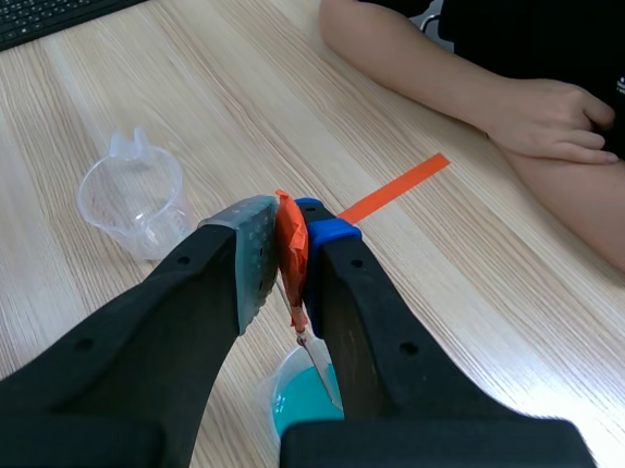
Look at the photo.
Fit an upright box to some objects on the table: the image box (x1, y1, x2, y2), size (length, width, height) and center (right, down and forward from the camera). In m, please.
- clear plastic cup: [77, 127, 195, 260], [0.100, 0.093, 0.089], [-0.167, -0.029, 0.432] m

